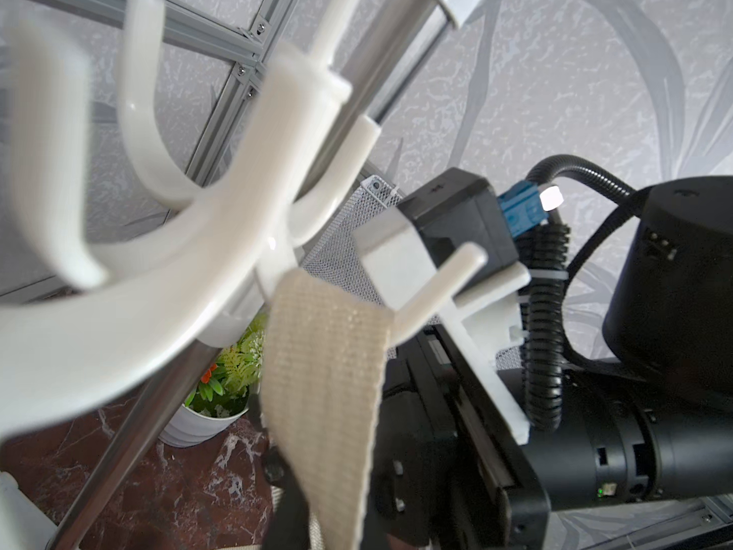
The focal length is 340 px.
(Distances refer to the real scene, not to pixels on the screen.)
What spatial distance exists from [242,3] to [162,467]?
1.950ft

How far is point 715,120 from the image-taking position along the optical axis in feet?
1.56

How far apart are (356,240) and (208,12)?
0.48 m

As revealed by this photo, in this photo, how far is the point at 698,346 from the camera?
12.9cm

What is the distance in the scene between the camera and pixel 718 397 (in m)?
0.13

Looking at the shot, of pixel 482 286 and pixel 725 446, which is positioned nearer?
pixel 482 286

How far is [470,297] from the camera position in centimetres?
11.8

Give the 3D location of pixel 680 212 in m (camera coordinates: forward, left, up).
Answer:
(0.128, -0.103, 0.019)

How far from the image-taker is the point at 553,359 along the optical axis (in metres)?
0.13

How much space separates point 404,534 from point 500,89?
554 mm

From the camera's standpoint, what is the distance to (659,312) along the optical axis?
13.4 cm

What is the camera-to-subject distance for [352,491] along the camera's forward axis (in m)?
0.06

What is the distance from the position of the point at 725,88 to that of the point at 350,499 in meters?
0.63

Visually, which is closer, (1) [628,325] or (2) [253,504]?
(2) [253,504]

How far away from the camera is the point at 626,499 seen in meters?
0.15

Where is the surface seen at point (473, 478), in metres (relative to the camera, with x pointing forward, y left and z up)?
(0.134, -0.039, -0.073)

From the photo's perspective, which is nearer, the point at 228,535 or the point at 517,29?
the point at 228,535
